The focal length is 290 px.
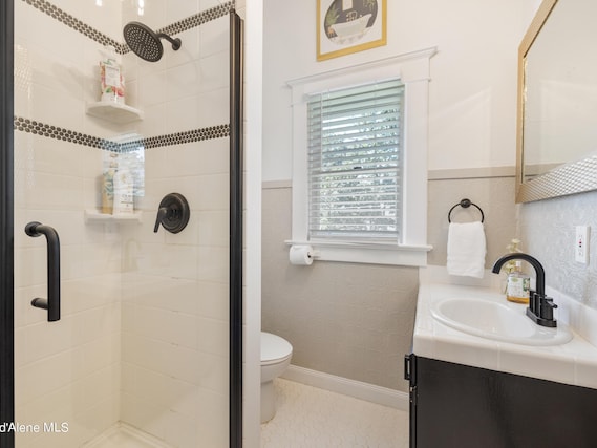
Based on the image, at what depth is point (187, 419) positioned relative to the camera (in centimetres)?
127

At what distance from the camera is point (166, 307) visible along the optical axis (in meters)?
1.31

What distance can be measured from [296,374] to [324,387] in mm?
220

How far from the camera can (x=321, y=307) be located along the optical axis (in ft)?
6.59

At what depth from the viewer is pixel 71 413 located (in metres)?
1.23

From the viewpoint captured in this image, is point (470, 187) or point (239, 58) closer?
point (239, 58)

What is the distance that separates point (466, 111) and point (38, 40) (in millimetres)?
1932

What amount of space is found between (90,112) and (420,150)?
1.67m

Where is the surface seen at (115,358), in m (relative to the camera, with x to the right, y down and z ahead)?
(-0.88, 0.65, 1.41)

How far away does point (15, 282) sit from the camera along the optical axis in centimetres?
78

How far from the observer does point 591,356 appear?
2.48 feet

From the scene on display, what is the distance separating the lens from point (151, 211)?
131cm

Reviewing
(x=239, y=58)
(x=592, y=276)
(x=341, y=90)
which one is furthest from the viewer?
(x=341, y=90)

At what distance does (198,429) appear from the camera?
4.08ft

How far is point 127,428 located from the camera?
54.8 inches

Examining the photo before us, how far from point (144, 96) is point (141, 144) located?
8.6 inches

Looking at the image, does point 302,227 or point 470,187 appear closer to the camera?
point 470,187

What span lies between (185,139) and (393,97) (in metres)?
1.27

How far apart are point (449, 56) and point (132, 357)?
2.30m

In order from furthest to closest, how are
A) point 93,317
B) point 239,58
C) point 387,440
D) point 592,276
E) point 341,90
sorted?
point 341,90
point 387,440
point 93,317
point 239,58
point 592,276

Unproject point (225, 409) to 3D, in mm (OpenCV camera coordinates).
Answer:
(-296, 746, 1177)

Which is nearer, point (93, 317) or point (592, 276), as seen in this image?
point (592, 276)

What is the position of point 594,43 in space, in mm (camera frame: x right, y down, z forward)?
(904, -551, 906)
